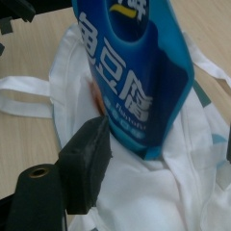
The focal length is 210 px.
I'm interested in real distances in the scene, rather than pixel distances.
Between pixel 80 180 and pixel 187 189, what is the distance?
0.183 metres

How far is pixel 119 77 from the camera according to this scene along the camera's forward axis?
177mm

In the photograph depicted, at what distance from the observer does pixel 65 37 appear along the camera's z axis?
1.053ft

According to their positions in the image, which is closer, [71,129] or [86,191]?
[86,191]

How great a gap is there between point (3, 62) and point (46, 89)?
0.163 m

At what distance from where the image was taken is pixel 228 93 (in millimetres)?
322

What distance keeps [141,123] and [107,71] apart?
0.055 metres

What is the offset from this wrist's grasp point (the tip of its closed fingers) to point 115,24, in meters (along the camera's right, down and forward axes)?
(-0.026, -0.075, 0.044)

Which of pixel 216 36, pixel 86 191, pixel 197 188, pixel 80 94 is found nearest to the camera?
pixel 86 191

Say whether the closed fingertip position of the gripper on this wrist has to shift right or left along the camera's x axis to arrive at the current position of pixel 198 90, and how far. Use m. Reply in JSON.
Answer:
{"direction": "right", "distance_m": 0.096}

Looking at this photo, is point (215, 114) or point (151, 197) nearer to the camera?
point (151, 197)

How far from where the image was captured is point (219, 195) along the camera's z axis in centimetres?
21.8

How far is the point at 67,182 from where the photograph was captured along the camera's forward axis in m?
0.071

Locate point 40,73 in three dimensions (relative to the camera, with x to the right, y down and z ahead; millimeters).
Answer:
(-126, -72, 385)

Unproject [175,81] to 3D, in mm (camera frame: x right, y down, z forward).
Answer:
(41, -23, 137)

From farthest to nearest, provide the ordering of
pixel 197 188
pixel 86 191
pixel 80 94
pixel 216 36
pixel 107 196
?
pixel 216 36 → pixel 80 94 → pixel 107 196 → pixel 197 188 → pixel 86 191

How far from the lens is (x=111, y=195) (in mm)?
240

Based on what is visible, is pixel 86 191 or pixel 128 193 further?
pixel 128 193

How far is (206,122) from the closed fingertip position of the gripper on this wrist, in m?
0.154

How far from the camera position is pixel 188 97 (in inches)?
9.59

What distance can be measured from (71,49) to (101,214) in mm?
234

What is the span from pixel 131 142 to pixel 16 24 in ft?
1.223

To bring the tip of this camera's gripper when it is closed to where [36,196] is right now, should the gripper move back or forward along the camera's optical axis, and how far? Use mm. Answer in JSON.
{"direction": "back", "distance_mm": 50}

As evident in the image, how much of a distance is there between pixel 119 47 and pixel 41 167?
116mm

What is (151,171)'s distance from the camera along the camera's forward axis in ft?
0.725

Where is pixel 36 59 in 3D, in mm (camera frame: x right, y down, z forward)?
(-138, -101, 402)

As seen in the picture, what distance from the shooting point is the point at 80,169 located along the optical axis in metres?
0.070
